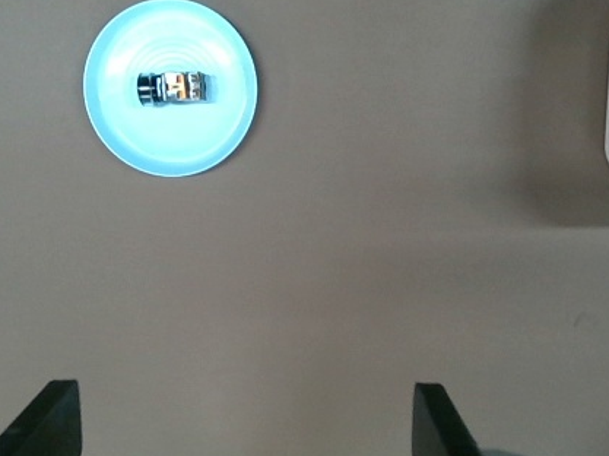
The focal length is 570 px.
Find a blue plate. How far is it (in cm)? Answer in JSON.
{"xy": [158, 34], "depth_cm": 59.4}
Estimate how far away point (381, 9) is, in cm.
58.9
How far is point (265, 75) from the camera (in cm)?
60.6
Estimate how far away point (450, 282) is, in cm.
63.8
